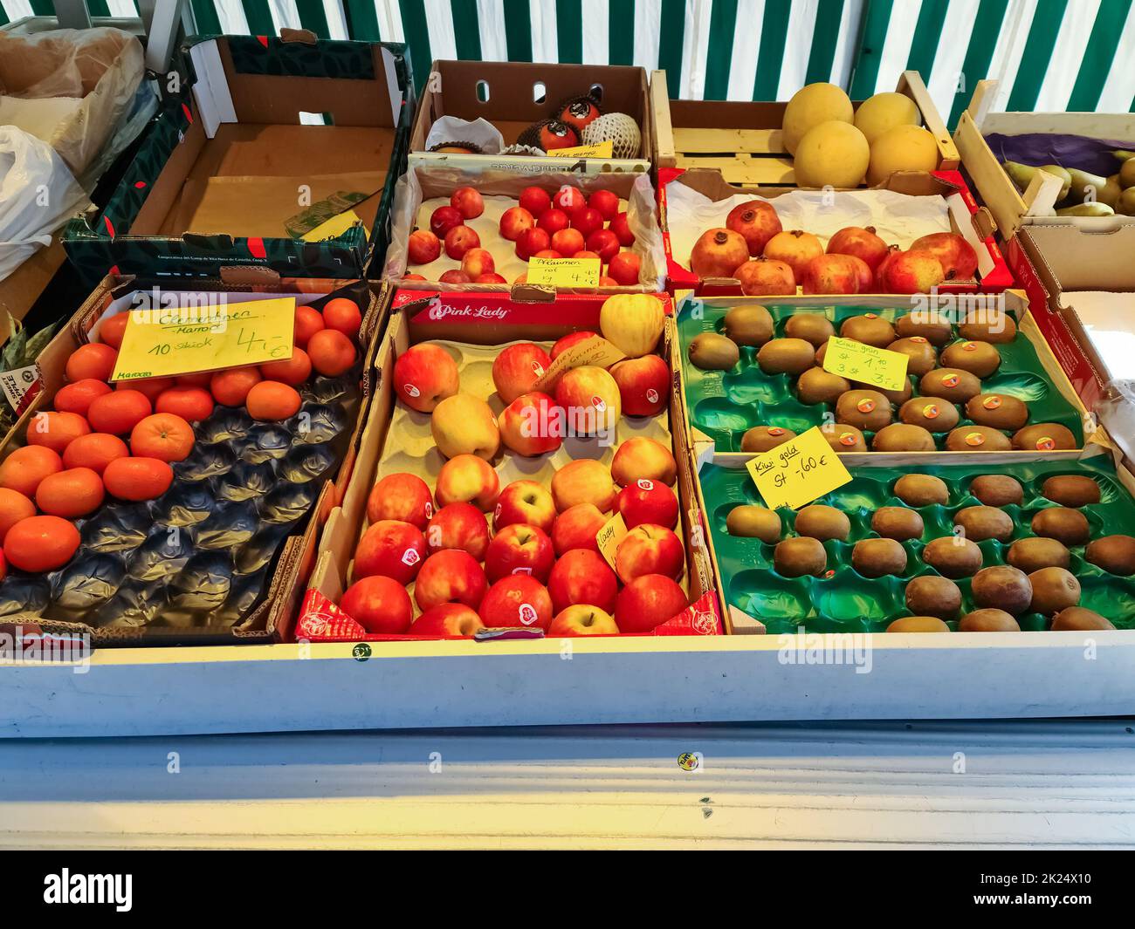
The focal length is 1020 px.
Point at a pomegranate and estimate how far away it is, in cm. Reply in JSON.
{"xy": [950, 254], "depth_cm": 123.9}
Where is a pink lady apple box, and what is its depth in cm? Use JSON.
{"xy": [409, 437], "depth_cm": 113.9}
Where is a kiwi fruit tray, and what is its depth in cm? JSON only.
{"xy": [863, 406], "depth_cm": 106.3}
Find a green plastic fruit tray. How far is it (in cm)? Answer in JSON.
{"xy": [787, 411], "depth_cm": 109.7}
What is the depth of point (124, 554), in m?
0.933
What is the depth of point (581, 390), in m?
1.084
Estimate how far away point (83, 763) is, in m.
0.868
